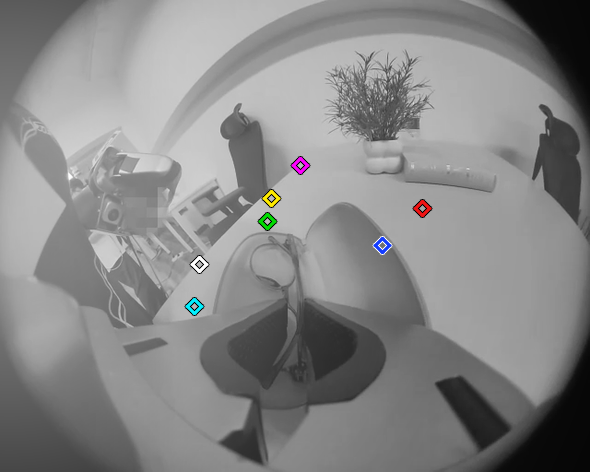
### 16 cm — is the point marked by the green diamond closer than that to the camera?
no

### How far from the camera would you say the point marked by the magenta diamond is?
54.9 cm

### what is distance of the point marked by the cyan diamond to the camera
15.7 cm

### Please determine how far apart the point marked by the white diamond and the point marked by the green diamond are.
15.5 cm

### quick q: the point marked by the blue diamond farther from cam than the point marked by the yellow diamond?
no

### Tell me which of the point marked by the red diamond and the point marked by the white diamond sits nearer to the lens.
the point marked by the red diamond

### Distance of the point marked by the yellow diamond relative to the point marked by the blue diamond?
31.1 cm

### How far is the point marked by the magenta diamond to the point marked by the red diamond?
48.1 cm

